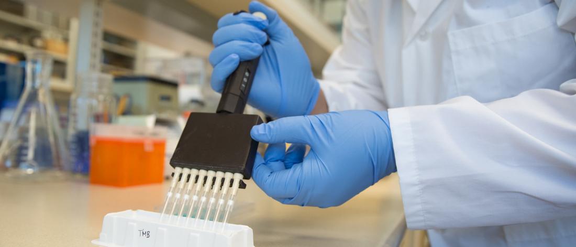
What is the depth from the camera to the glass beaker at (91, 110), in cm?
113.1
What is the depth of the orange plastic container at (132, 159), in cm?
96.5
